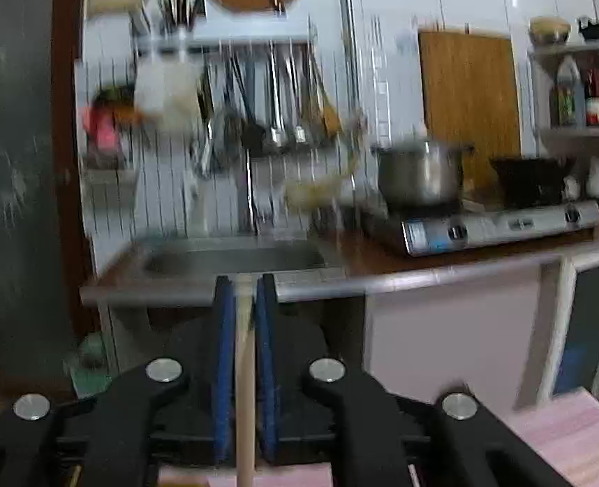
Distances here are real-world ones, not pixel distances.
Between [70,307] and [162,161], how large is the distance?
66.1cm

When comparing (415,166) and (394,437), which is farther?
(415,166)

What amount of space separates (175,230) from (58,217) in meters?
0.436

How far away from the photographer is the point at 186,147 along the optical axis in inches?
52.54

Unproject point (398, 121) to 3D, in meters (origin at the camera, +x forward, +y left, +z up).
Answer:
(1.442, -0.357, 0.416)

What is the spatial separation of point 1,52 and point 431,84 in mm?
1586

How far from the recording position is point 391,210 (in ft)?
3.789

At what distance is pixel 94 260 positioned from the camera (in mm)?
1387

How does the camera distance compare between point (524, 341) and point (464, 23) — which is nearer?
point (524, 341)

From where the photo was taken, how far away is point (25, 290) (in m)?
1.395

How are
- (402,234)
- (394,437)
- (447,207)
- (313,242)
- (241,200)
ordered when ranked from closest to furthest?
1. (394,437)
2. (402,234)
3. (447,207)
4. (313,242)
5. (241,200)

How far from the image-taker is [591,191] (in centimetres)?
146.4

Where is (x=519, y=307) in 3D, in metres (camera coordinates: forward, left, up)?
(1.095, -0.619, -0.199)

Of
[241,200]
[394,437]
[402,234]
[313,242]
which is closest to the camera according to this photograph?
[394,437]

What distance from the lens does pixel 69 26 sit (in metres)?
1.186

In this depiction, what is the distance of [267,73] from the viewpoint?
127.9cm

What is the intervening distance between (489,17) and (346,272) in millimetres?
1232

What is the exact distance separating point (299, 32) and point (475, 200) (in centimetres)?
77.5

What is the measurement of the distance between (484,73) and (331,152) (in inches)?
27.34

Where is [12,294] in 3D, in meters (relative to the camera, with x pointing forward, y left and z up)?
(1.392, 1.086, -0.239)

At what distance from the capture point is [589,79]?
1346 millimetres

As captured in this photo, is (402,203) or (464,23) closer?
(402,203)

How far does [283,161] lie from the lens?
134.9cm
